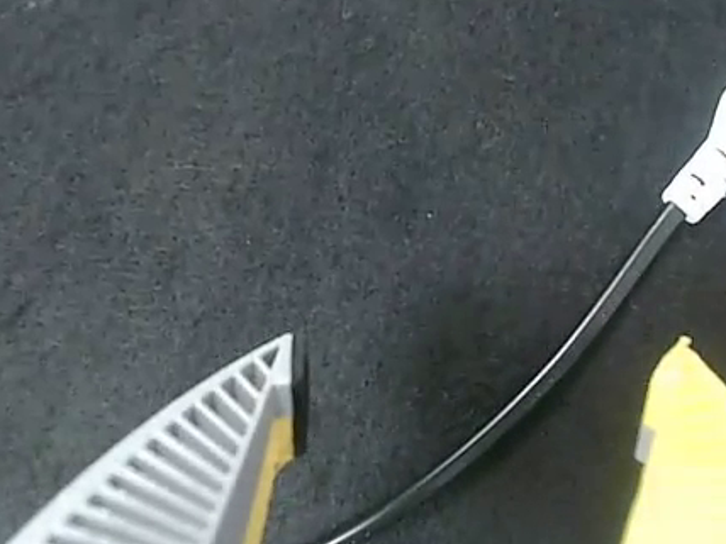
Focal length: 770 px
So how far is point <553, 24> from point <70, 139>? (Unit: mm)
111 mm
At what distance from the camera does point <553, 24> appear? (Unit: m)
0.171 m
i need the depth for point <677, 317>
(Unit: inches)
6.6 in
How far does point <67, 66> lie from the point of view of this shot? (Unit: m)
0.172 m
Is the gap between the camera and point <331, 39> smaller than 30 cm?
yes
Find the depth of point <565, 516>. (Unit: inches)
6.5 in
